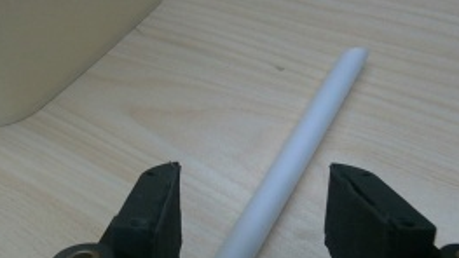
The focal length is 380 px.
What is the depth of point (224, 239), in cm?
14.0
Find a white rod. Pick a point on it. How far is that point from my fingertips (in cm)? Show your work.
Where the fingertips would meet: pixel (251, 189), depth ≈ 11.2 cm
White rod: pixel (271, 189), depth ≈ 14.2 cm
Ahead = object depth - fingertip depth = 14.2 - 11.2 = 3.0 cm
Right of the fingertips ≈ 1.0 cm
Down from the fingertips ≈ 0.2 cm
Distance = √(ahead² + right² + down²) = √(3.0² + 1.0² + 0.2²) = 3.2 cm
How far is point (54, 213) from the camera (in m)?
0.15
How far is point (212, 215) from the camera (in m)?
0.14
